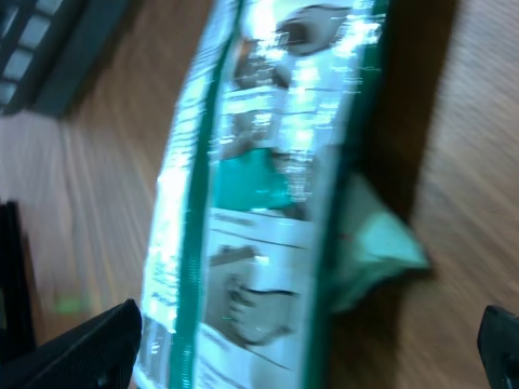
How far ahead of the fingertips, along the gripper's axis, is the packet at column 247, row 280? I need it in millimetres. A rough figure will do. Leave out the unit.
28
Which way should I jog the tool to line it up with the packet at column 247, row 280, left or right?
left
